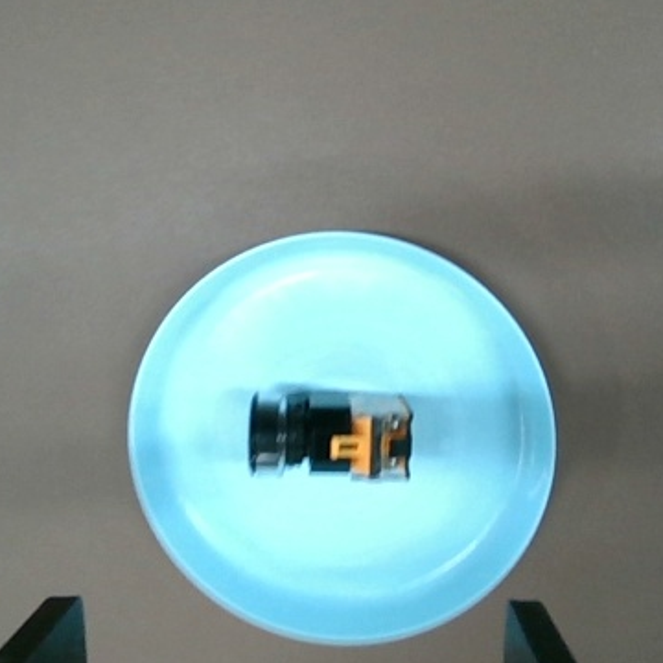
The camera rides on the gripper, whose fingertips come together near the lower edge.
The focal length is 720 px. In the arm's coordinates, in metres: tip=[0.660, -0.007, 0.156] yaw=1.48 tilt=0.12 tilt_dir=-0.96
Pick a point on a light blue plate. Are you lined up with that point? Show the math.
Light blue plate: at (323, 558)
Going straight down, the gripper lands at: (343, 469)
Error right in the image ~ -0.014 m
Error up in the image ~ -0.055 m
Image right, in the arm's axes = (cos(yaw), sin(yaw)) = (cos(1.48), sin(1.48)) = (0.091, 0.996)
Image up, in the arm's axes = (-sin(yaw), cos(yaw)) = (-0.996, 0.091)
Move = error right * image right + error up * image up = -0.014 * (0.091, 0.996) + (-0.055) * (-0.996, 0.091) = (0.054, -0.019) m
New position = tip + move = (0.660, -0.007) + (0.054, -0.019) = (0.714, -0.026) m
Length of the move = sqrt(0.054**2 + (-0.019)**2) = 0.057 m
Lined up (within 0.02 m)? 0.057 >= 0.02, so no
